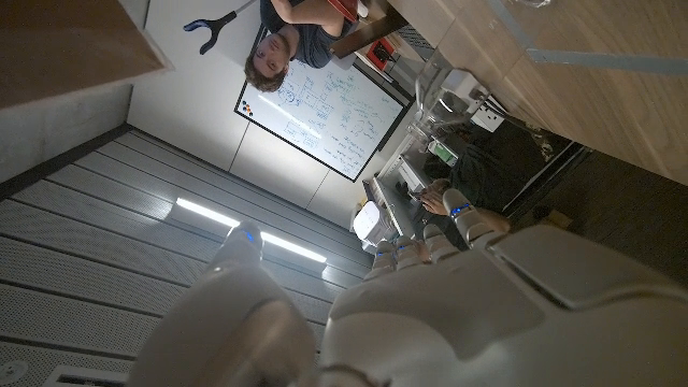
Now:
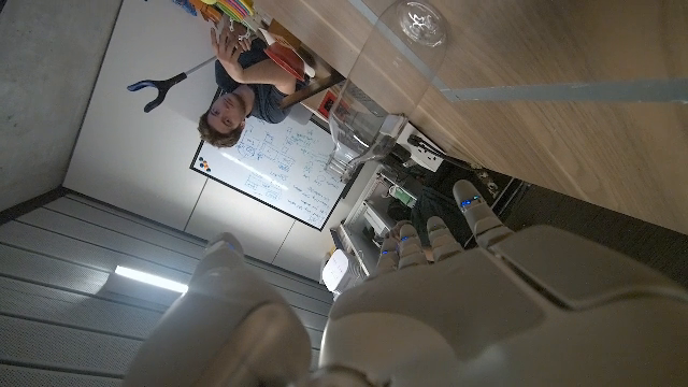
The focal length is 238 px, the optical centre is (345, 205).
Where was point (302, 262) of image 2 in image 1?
[334, 210]
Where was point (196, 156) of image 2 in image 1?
[239, 99]
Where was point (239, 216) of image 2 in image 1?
[277, 161]
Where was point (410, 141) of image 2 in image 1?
[471, 98]
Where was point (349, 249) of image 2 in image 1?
[381, 202]
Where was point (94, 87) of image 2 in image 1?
[145, 24]
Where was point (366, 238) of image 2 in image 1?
[398, 192]
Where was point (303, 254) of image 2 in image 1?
[336, 202]
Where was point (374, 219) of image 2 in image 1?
[409, 175]
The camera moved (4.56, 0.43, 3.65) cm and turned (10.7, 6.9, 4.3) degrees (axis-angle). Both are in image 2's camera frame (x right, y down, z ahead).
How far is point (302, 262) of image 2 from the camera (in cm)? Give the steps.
Match in image 1: (334, 210)
Lens distortion: small
Without the rotation = (334, 210) rotated by (-10.7, -6.9, -4.3) degrees = (306, 258)
Parallax in x = 306 - 302 = 4 px, too small to triangulate
Depth by eye ~ 267.2 cm
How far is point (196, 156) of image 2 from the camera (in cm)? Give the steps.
Match in image 1: (239, 99)
Lens distortion: small, but non-square pixels can throw off triangulation
Depth by eye ~ 183.1 cm
